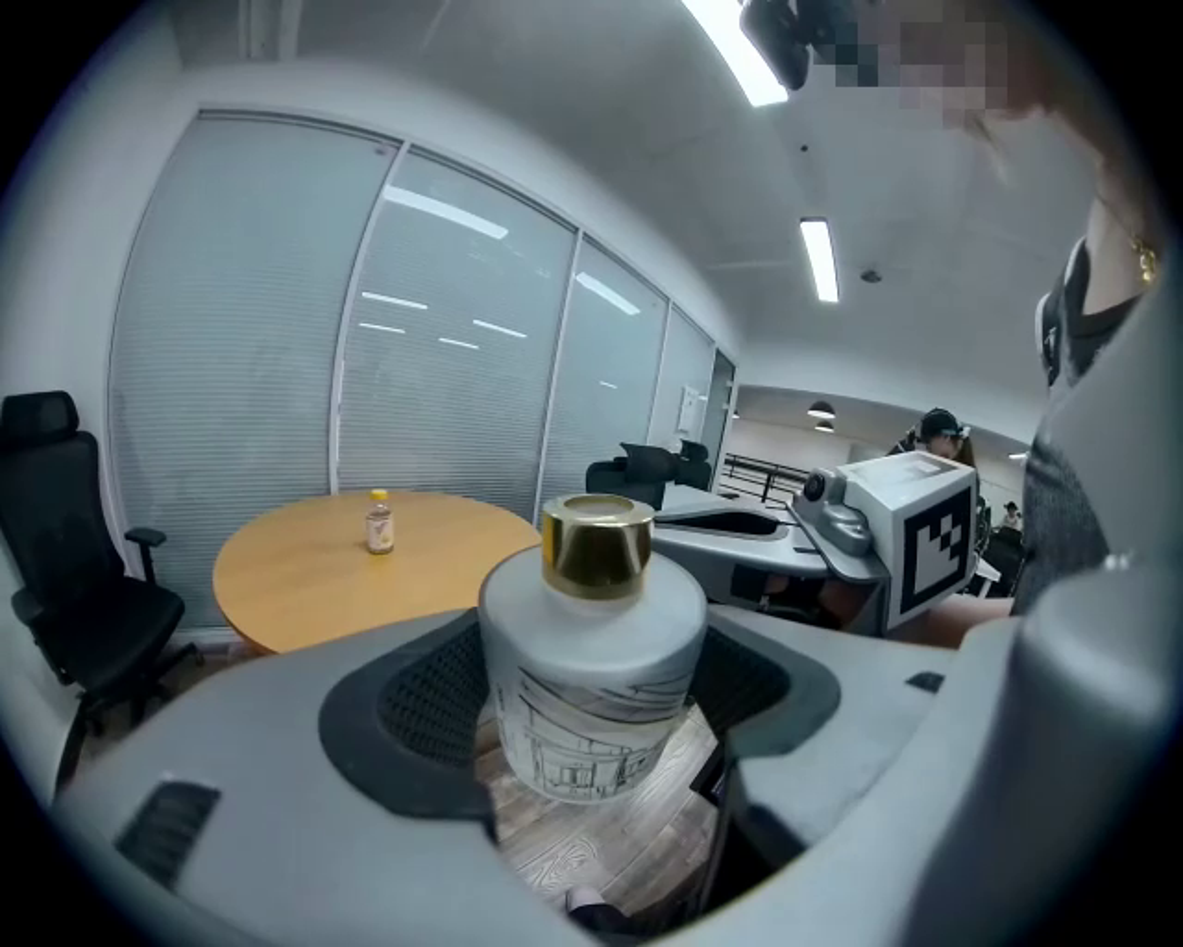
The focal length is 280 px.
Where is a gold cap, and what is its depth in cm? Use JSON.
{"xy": [599, 544], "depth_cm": 6.1}
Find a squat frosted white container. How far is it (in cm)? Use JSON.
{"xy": [592, 683], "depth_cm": 5.3}
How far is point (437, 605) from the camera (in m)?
0.50
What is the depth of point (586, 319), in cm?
163.3
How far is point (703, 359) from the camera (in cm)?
277.6
